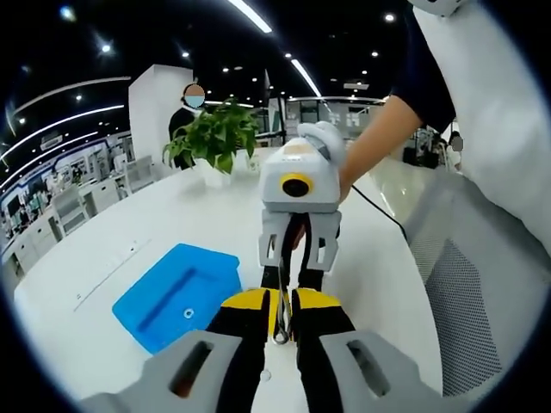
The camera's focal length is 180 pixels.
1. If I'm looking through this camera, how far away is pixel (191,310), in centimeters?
19.8 cm
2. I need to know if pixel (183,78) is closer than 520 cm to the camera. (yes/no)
yes
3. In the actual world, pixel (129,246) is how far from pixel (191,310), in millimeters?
296 mm
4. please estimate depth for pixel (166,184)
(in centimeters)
86.6 cm
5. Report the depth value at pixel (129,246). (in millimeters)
336 mm
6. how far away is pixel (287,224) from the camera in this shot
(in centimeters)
18.5 cm
